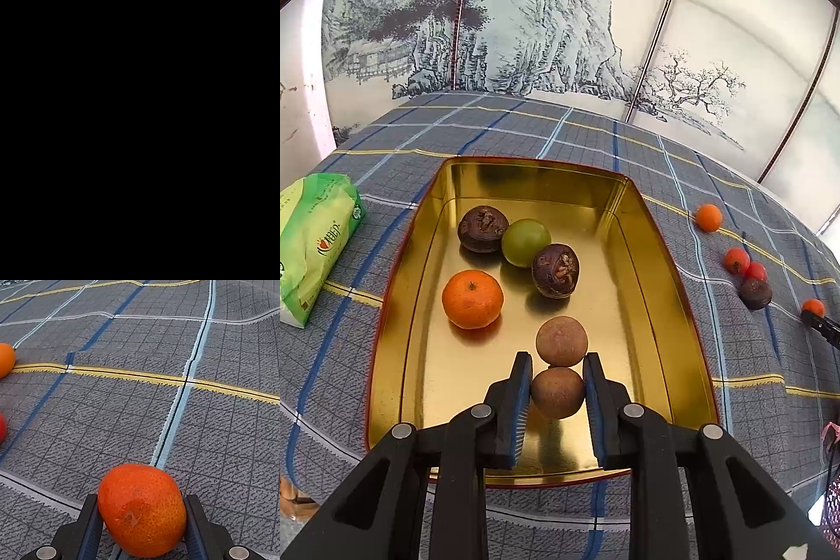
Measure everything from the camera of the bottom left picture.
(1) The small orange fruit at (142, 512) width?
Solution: Approx. 3.2 centimeters
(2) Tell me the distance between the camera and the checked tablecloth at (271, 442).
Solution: Approx. 14.5 centimeters
